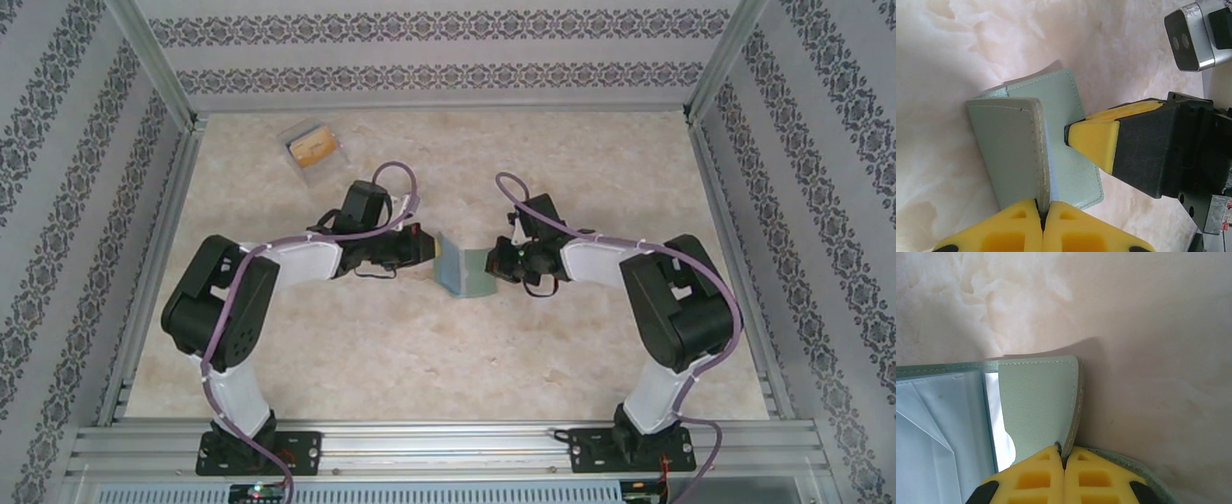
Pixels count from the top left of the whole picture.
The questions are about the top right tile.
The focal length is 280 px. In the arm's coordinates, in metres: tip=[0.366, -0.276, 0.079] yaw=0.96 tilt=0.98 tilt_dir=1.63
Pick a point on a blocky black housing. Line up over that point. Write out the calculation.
Blocky black housing: pixel (1171, 149)
Going straight down, the gripper lands at: (945, 192)
Gap right in the image ≈ 0.104 m
Gap up in the image ≈ 0.022 m
Image right, in the arm's axes = (cos(yaw), sin(yaw)) = (cos(0.96), sin(0.96)) = (0.574, 0.819)
Image up, in the arm's axes = (-sin(yaw), cos(yaw)) = (-0.819, 0.574)
Move = gap right × image right + gap up × image up = 0.104 × (0.574, 0.819) + 0.022 × (-0.819, 0.574) = (0.042, 0.098) m
Target = tip + move = (0.366, -0.276) + (0.042, 0.098) = (0.408, -0.178) m
Length of the move = √(0.042² + 0.098²) = 0.107 m
Lined up before the move (within 0.02 m)? 0.107 ≥ 0.02, so no
